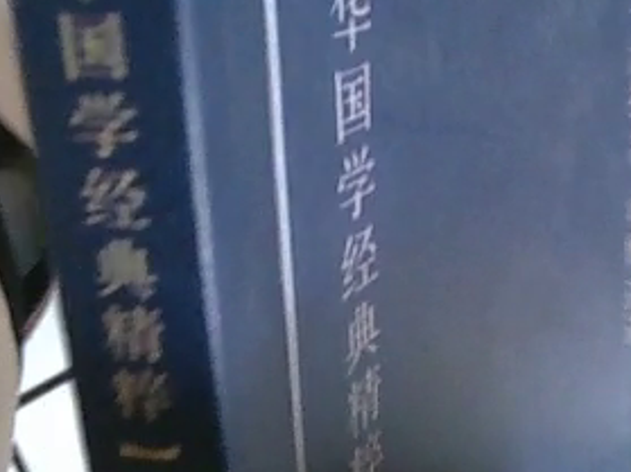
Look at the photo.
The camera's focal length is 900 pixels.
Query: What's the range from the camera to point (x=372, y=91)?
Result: It's 68 mm away.
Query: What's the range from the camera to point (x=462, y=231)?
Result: It's 81 mm away.
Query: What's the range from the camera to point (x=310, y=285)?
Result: It's 62 mm away.
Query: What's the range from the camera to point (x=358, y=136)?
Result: It's 67 mm away.
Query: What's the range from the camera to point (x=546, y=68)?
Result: It's 89 mm away.
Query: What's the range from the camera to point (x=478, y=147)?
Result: It's 82 mm away.
